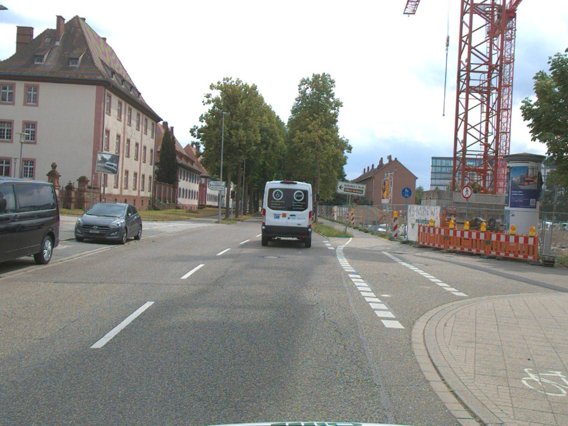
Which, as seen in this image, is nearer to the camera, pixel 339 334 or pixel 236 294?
pixel 339 334

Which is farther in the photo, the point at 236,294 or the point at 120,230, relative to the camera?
the point at 120,230

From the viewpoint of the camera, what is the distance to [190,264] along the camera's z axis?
14.9 meters

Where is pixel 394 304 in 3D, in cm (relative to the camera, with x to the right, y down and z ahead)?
(181, 143, 942)

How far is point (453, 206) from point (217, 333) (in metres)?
26.3

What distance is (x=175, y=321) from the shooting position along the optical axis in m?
7.62

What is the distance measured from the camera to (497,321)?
27.5 feet

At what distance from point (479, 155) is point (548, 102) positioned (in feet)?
30.8

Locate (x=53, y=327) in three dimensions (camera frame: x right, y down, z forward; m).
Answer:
(-2.84, 1.35, 7.06)

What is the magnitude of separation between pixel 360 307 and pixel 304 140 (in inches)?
2100

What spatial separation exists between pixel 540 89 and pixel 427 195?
12400mm

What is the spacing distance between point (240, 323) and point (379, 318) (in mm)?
2027

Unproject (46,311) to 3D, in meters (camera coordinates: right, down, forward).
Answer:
(-3.35, 1.32, 8.09)

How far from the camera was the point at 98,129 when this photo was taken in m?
53.3

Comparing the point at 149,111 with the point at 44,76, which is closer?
the point at 44,76

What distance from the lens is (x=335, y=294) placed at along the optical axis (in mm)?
10324

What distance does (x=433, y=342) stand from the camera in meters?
6.69

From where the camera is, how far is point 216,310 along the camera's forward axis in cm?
846

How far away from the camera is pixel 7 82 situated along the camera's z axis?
5331 cm

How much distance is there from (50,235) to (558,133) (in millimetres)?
18766

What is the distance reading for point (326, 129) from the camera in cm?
6084

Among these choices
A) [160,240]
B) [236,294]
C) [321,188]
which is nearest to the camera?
[236,294]

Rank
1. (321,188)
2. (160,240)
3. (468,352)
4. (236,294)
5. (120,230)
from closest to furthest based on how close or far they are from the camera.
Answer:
(468,352) → (236,294) → (120,230) → (160,240) → (321,188)
